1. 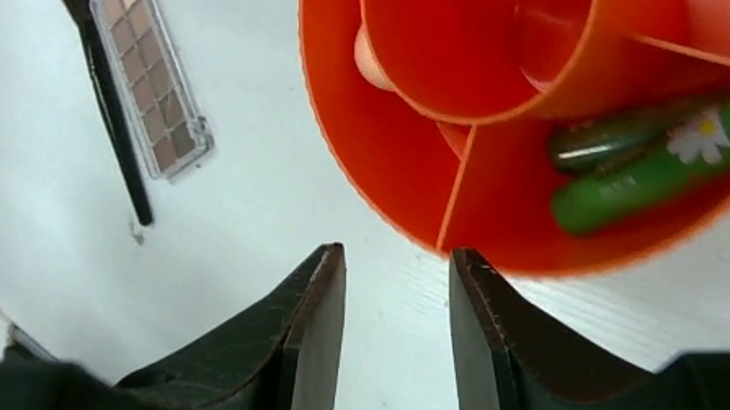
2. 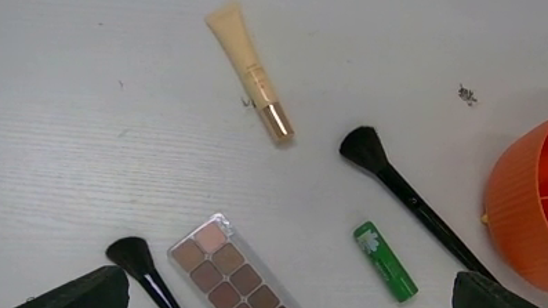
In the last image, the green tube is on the right.
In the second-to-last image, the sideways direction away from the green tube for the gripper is left.
